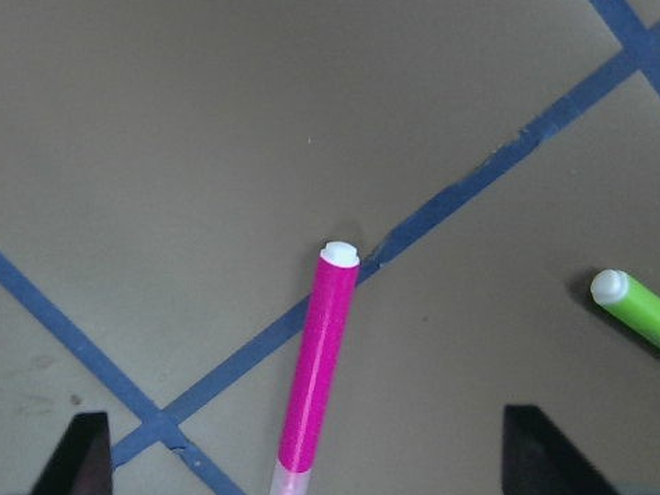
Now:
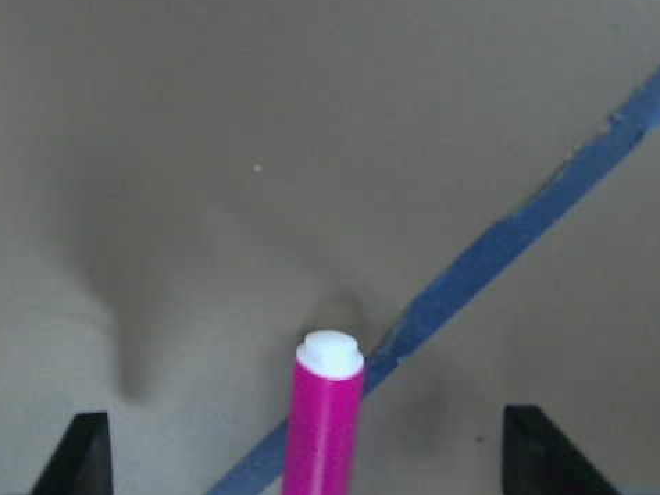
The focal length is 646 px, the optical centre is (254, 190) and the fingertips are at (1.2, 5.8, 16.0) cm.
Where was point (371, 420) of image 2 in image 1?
[360, 302]
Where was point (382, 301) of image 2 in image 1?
[375, 227]
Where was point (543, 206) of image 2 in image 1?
[476, 180]
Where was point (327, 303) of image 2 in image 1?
[341, 225]
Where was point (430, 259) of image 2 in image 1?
[405, 205]
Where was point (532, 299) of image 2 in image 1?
[464, 236]
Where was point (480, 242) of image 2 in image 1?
[436, 198]
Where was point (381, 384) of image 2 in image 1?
[368, 279]
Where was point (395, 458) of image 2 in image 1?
[372, 327]
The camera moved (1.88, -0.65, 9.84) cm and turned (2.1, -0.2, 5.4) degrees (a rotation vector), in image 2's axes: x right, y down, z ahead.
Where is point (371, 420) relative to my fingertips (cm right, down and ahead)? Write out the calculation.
Match in image 1: (360, 302)
Lens distortion: small
With the camera's turn undone = (360, 302) rotated by (-2.1, 0.2, -5.4) degrees = (374, 316)
Disparity in y = 316 - 420 = -104 px
Pixels from centre = 316 - 190 = 126 px
Depth = (focal length · move down - pixels from centre · move ahead) / disparity = (646 · (-0.65) - 126 · 9.84) / (-104) = (-419.9 - 1239.84) / (-104) = -1659.74 / (-104) = 16.0 cm
Right of the camera = (x - centre x) · depth / focal length = (371 - 254) · 16.0 / 646 = 2.9 cm
Down from the camera = (y - centre y) · depth / focal length = (420 - 190) · 16.0 / 646 = 5.7 cm
Offset = (right, down, depth) - fingertips = (2.9, 5.7, 16.0) - (1.2, 5.8, 16.0) = (1.7, -0.1, 0.0) cm
Between the fingers? yes
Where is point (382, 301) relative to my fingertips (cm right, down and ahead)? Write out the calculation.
Match in image 1: (375, 227)
Lens distortion: small
With the camera's turn undone = (375, 227) rotated by (-2.1, 0.2, -5.4) degrees = (382, 239)
Disparity in y = 239 - 301 = -62 px
Pixels from centre = 239 - 190 = 49 px
Depth = (focal length · move down - pixels from centre · move ahead) / disparity = (646 · (-0.65) - 49 · 9.84) / (-62) = (-419.9 - 482.16) / (-62) = -902.06 / (-62) = 14.5 cm
Right of the camera = (x - centre x) · depth / focal length = (382 - 254) · 14.5 / 646 = 2.9 cm
Down from the camera = (y - centre y) · depth / focal length = (301 - 190) · 14.5 / 646 = 2.5 cm
Offset = (right, down, depth) - fingertips = (2.9, 2.5, 14.5) - (1.2, 5.8, 16.0) = (1.7, -3.3, -1.5) cm
Between the fingers? no
